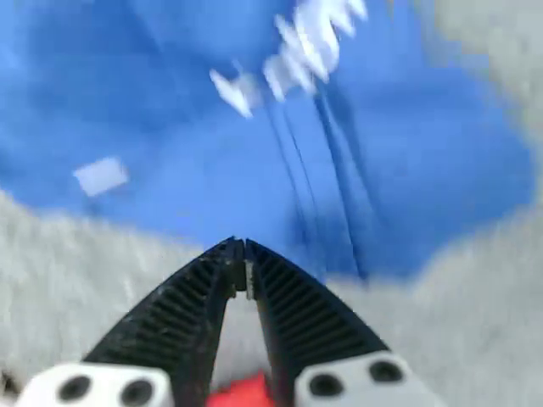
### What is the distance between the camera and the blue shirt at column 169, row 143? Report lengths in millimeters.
The blue shirt at column 169, row 143 is at a depth of 165 mm.

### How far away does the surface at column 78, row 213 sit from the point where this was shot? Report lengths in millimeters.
The surface at column 78, row 213 appears at a camera distance of 181 mm.

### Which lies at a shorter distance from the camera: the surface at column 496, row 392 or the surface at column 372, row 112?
When the surface at column 496, row 392 and the surface at column 372, row 112 are compared by distance to the camera, the closer is the surface at column 372, row 112.

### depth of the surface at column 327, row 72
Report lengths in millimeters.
Looking through the camera, the surface at column 327, row 72 is about 150 mm away.

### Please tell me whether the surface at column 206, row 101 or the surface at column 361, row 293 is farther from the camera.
As for the surface at column 206, row 101 and the surface at column 361, row 293, the farther away is the surface at column 361, row 293.

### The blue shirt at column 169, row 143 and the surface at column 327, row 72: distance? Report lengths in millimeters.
distance from the blue shirt at column 169, row 143 to the surface at column 327, row 72 is roughly 72 mm

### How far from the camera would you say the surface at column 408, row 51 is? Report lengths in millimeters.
The depth of the surface at column 408, row 51 is 146 mm.

